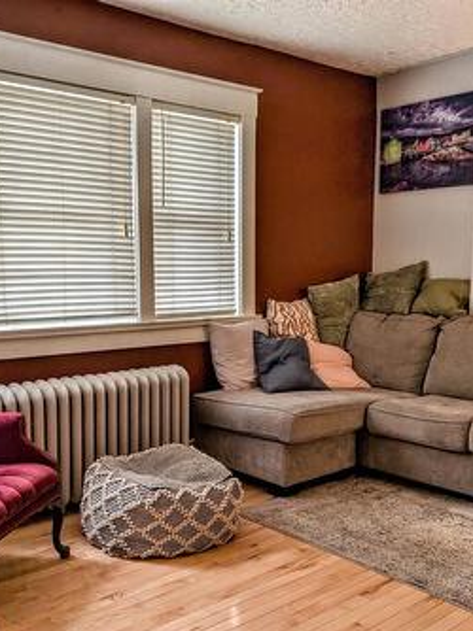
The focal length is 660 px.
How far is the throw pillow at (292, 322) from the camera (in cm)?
420.3
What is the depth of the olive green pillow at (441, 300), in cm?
422.3
